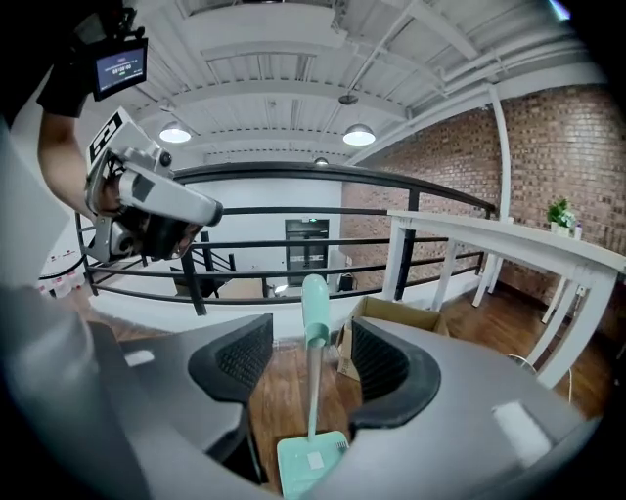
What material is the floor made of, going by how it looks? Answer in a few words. Brown wood
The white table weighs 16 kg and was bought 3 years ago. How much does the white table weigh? The white table weighs 16 kg.
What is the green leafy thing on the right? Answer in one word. Plant
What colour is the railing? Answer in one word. Black
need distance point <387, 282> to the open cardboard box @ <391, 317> approximately 18.3 cm
